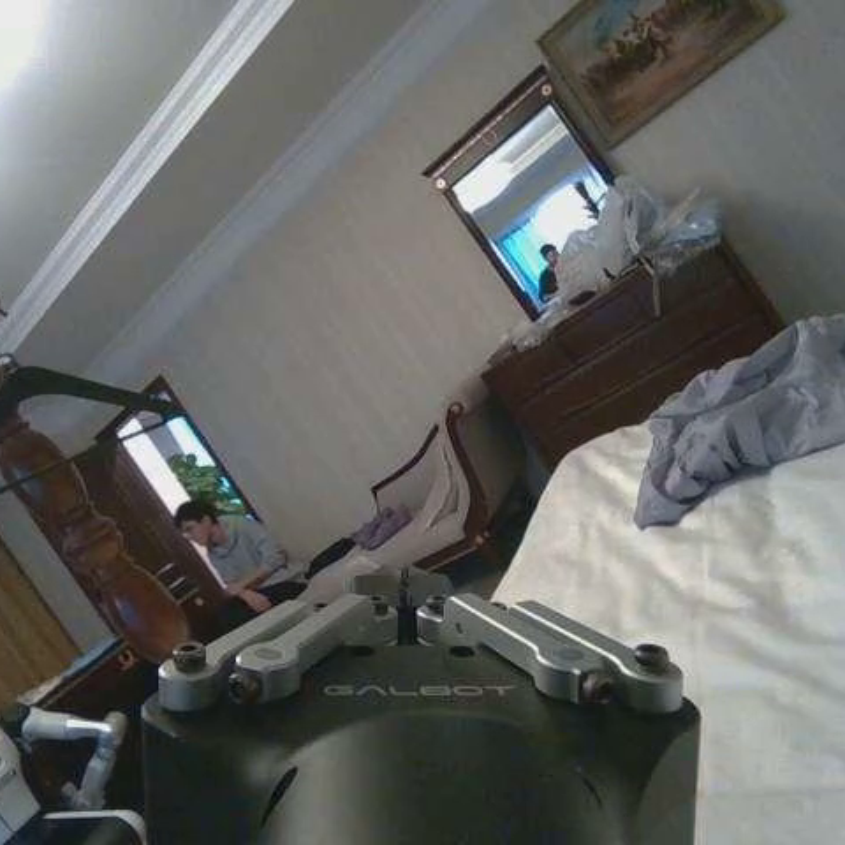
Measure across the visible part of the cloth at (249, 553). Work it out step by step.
Actual size: about 36.4 cm
Opposite edges: (222, 576), (269, 537)
Size in the image = sqrt((269 - 222)^2 + (576 - 537)^2) = 61 px
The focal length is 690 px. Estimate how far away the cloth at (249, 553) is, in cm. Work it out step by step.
Distance from the camera = focal length * actual size / size in the image = 690 * 36.4 / 61 = 411.7 cm
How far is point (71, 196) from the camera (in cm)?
314.9
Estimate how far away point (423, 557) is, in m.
3.415
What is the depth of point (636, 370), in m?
2.995
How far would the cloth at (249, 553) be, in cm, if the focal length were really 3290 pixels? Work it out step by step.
Distance from the camera = focal length * actual size / size in the image = 3290 * 36.4 / 61 = 1963.2 cm
